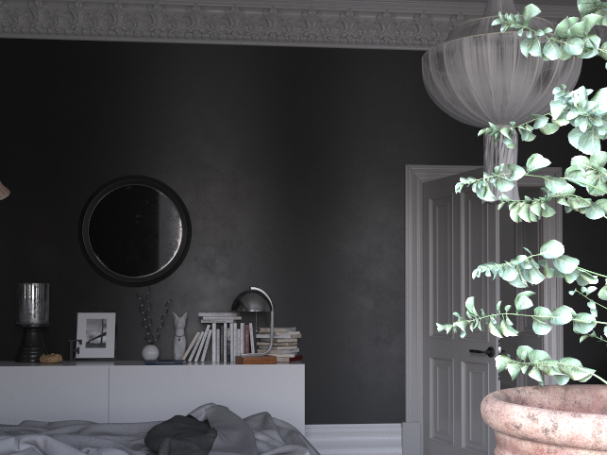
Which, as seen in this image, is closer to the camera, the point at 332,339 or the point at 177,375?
the point at 177,375

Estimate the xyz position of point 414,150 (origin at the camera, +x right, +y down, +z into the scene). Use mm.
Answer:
(955, -657, 7256)

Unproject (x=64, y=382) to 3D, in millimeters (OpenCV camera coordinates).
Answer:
(-1772, 1151, 6126)

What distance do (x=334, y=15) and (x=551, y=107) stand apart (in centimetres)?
646

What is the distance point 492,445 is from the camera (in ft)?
20.1

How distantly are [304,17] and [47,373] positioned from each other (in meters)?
3.58

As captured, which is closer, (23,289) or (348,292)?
(23,289)

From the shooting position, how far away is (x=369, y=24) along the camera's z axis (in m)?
7.25

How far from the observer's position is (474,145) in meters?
7.32

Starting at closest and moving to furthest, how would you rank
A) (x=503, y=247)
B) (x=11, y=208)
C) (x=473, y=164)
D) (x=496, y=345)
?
1. (x=496, y=345)
2. (x=11, y=208)
3. (x=473, y=164)
4. (x=503, y=247)

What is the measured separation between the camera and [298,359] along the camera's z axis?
264 inches

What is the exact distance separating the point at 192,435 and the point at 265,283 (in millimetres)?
3346

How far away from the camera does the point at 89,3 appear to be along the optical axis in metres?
6.98

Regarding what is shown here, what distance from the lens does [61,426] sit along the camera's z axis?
4469mm

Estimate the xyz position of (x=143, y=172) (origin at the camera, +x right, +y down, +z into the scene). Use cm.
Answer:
(-133, -46, 698)

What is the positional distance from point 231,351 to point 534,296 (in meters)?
2.86

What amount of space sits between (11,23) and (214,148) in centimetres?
193

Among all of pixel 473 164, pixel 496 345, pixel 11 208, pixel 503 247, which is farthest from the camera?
pixel 503 247

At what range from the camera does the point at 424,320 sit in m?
7.12

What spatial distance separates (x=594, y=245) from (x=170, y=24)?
4.11 m

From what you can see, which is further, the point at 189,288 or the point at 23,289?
the point at 189,288

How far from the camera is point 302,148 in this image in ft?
23.5

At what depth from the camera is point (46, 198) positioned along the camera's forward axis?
271 inches
